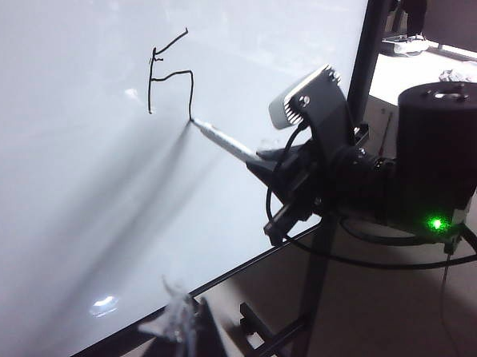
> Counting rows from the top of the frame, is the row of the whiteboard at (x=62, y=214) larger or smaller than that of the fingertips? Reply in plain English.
The row number is smaller for the whiteboard at (x=62, y=214).
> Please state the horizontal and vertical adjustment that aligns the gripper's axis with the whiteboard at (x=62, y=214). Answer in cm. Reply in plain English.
The sideways and vertical offset from the gripper's axis to the whiteboard at (x=62, y=214) is 17.7 centimetres to the left and 16.4 centimetres down.
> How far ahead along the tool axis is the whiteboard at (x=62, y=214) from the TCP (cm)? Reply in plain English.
Measured along the approach axis, the fingertips are short of the whiteboard at (x=62, y=214) by 26.2 centimetres.
